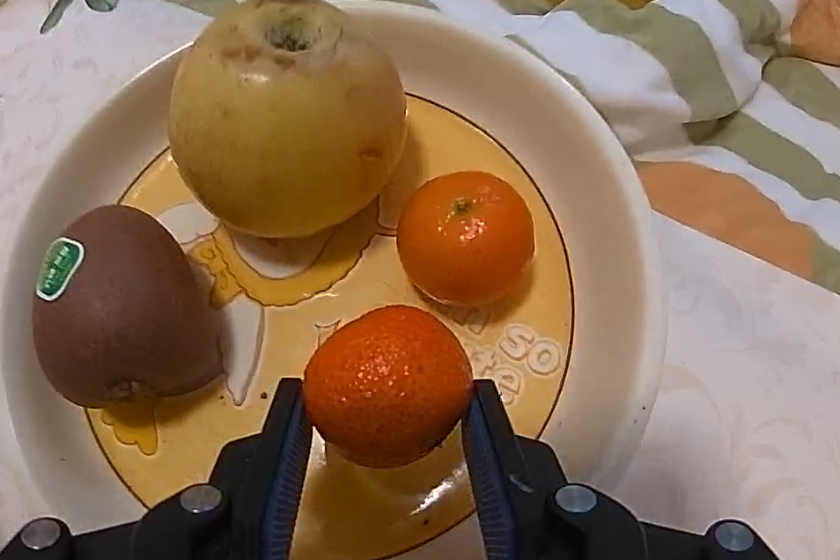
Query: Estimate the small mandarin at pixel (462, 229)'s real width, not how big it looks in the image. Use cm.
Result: 3.7 cm
